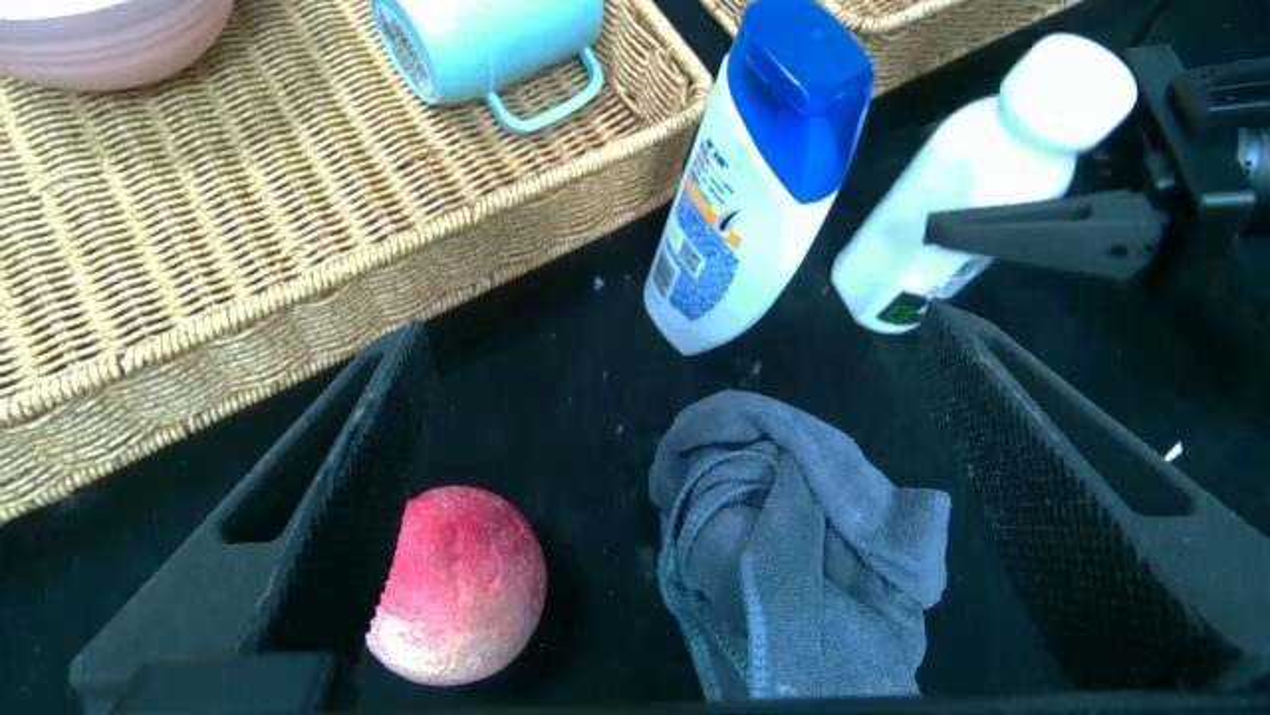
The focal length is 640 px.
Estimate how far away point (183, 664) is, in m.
0.059
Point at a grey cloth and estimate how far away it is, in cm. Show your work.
Pixel: (800, 563)
Opposite edges: (662, 547), (944, 540)
Span in pixels = √((944 - 662)² + (547 - 540)²) = 282 px
Actual span ≈ 10.7 cm
Depth = focal length × actual span / span in pixels = 640 × 10.7 / 282 = 24.3 cm
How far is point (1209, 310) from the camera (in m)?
0.387
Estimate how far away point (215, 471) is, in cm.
26.6
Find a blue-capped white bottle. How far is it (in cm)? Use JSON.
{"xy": [774, 149], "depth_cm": 19.7}
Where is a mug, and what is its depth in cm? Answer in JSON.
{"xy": [469, 46], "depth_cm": 30.4}
